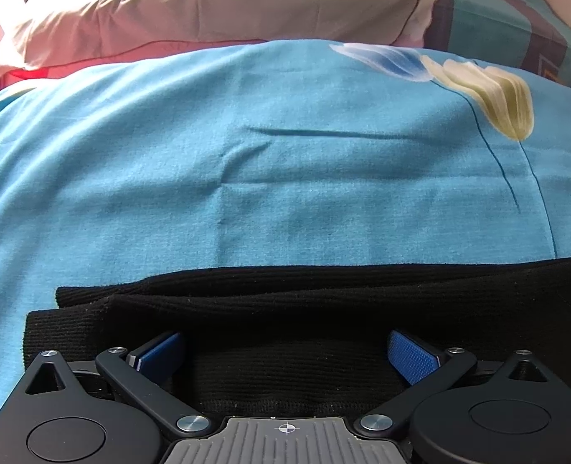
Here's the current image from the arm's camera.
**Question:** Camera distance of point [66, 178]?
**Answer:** approximately 19 cm

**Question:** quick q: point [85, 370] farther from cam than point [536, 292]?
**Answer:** no

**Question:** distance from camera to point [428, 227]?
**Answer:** approximately 18 cm

